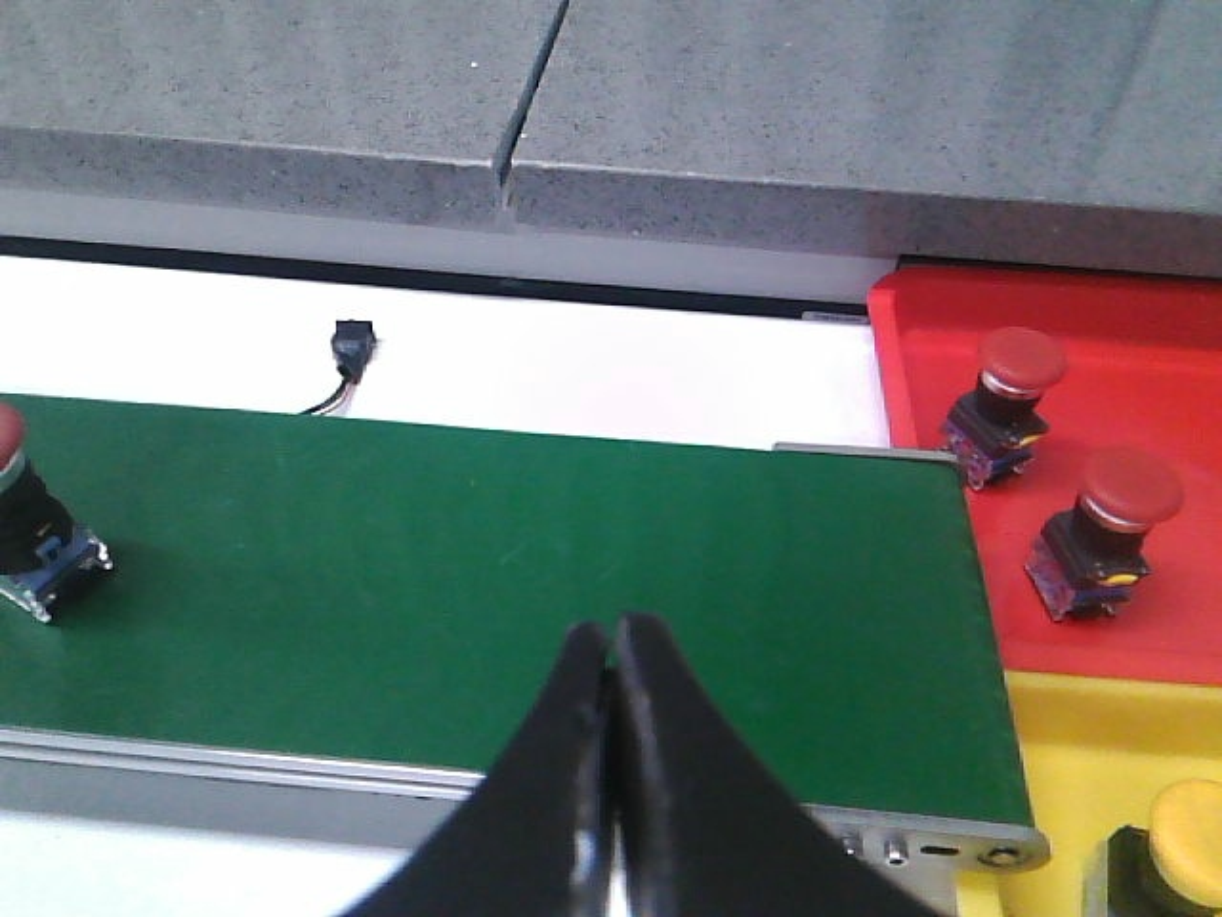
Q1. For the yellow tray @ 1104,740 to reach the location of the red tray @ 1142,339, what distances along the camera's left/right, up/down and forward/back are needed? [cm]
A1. Right: 10.5 centimetres, up: 17.3 centimetres, forward: 15.9 centimetres

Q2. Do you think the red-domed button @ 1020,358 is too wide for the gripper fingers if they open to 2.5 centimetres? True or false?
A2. True

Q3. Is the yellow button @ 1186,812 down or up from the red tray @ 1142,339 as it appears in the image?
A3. Down

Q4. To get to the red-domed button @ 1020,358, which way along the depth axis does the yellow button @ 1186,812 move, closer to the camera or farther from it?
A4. Farther

